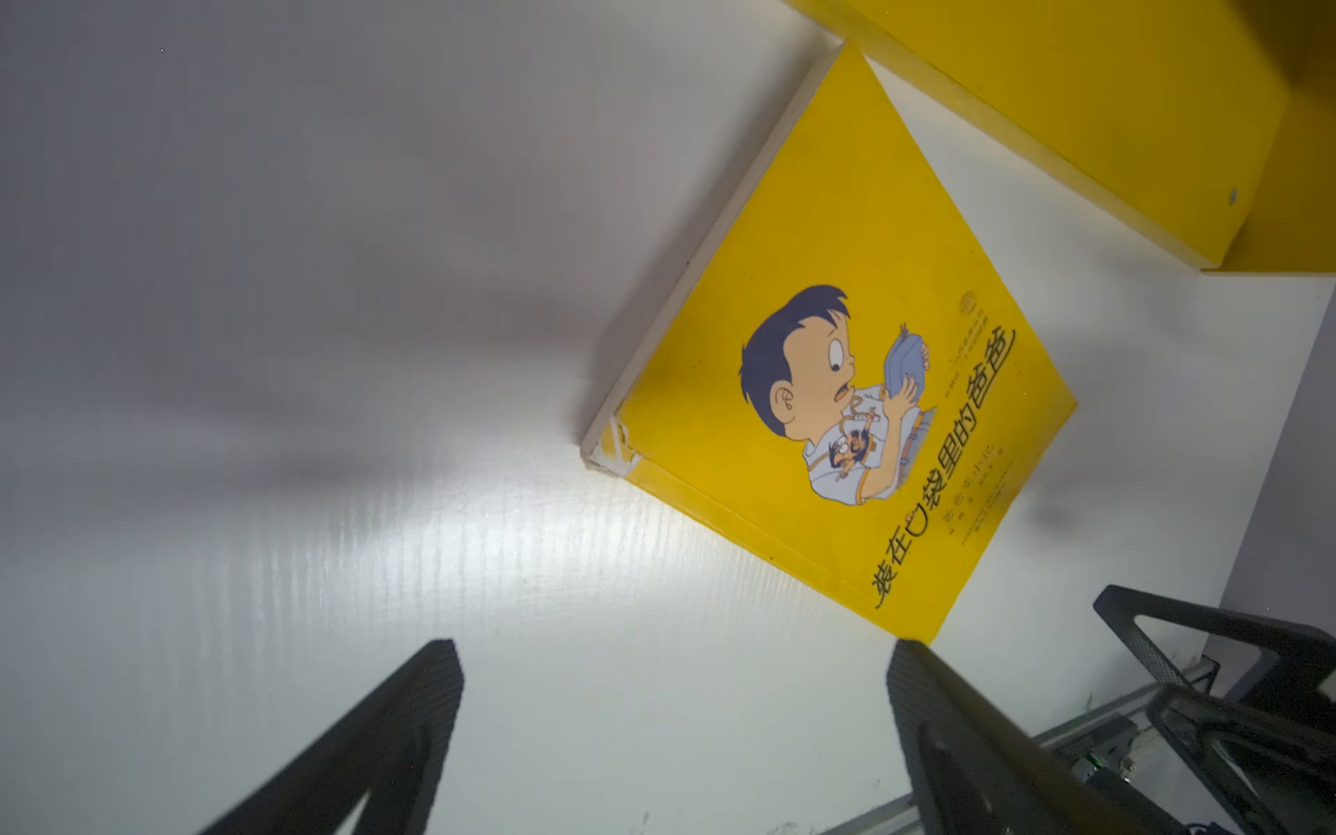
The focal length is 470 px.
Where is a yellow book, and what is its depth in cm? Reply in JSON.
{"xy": [837, 404], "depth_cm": 17.0}
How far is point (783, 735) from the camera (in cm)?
22.3
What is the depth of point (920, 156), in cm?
16.1
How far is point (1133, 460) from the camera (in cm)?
31.9
